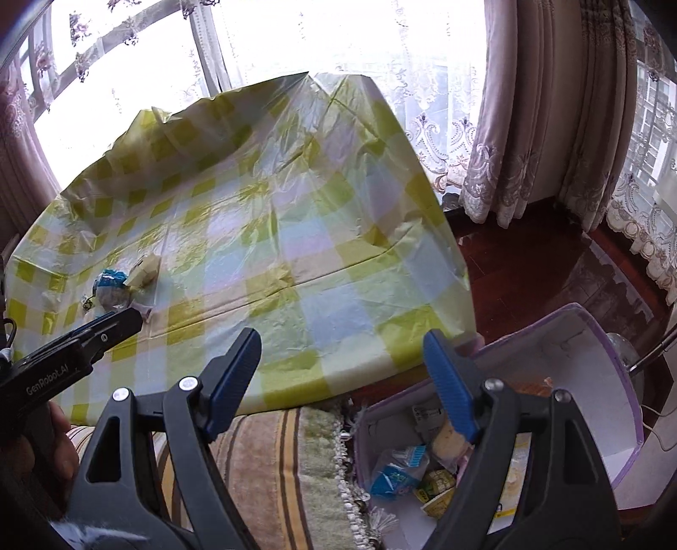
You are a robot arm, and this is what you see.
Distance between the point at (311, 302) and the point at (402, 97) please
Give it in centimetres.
82.8
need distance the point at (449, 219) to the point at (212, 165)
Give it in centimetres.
105.7
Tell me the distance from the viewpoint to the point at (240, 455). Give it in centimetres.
13.2
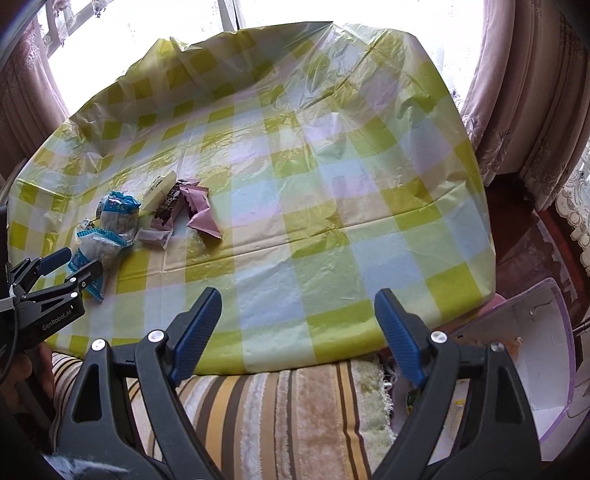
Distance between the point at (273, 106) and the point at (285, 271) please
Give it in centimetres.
33.1
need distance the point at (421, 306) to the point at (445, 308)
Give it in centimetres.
2.5
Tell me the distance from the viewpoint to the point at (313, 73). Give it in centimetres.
36.2
